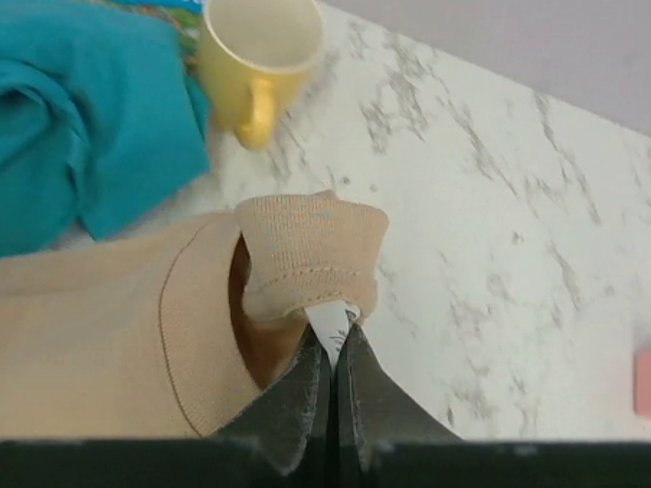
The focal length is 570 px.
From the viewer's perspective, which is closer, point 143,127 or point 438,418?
point 143,127

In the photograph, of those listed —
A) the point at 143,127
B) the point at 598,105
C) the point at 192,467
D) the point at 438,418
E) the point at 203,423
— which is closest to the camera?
the point at 192,467

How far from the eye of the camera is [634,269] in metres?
0.545

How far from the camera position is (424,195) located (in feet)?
1.598

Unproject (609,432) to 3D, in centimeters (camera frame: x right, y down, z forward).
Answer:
(24.7, 16.4, 47.4)

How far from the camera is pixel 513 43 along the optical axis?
52.7 centimetres

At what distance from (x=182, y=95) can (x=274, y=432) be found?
0.324 m

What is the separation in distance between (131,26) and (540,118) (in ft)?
1.305

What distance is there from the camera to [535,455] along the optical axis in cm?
3.3

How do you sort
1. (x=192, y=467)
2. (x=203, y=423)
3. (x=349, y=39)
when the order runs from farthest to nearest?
(x=349, y=39)
(x=203, y=423)
(x=192, y=467)

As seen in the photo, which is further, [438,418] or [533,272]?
[533,272]

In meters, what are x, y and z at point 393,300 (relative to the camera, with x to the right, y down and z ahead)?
(0.054, 0.045, 0.445)

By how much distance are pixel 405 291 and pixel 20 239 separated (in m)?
0.273

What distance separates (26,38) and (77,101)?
4.4 cm

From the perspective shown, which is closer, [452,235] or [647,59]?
[452,235]

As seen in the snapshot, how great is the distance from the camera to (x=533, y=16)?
0.494 meters

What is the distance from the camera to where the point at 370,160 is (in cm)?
48.0

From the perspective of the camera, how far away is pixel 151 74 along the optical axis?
35.9 centimetres

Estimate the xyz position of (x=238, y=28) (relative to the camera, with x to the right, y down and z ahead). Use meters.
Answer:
(-0.059, -0.147, 0.389)

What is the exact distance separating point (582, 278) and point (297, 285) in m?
0.449

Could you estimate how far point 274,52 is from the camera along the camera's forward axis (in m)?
0.405

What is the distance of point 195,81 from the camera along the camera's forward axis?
394 millimetres

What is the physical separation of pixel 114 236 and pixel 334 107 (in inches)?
8.38
